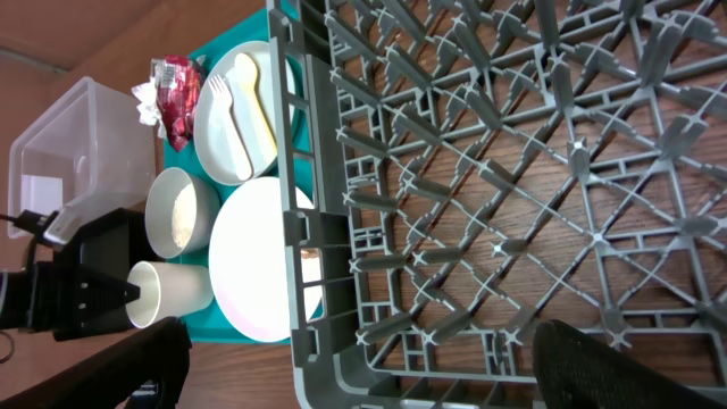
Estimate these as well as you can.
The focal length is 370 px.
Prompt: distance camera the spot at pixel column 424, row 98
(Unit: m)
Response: 0.345 meters.

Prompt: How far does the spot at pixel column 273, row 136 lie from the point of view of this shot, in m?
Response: Estimated at 0.451 meters.

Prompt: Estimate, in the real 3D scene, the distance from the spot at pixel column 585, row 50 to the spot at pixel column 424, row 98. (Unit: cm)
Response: Just about 13.1 centimeters.

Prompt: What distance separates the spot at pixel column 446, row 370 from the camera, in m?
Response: 0.316 meters or so.

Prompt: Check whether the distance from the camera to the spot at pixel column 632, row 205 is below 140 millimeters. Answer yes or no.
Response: No

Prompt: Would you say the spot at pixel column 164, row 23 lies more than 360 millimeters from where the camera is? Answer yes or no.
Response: Yes

